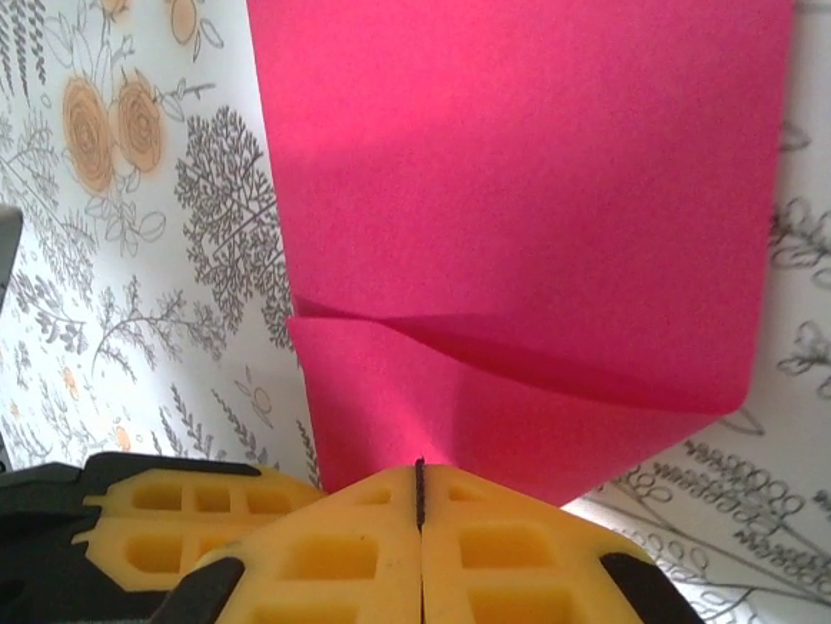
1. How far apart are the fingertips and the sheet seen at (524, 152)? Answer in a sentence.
The distance separating the sheet seen at (524, 152) from the fingertips is 6 centimeters.
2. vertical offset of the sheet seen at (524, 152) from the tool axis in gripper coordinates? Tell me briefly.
Move the gripper 5 centimeters up.
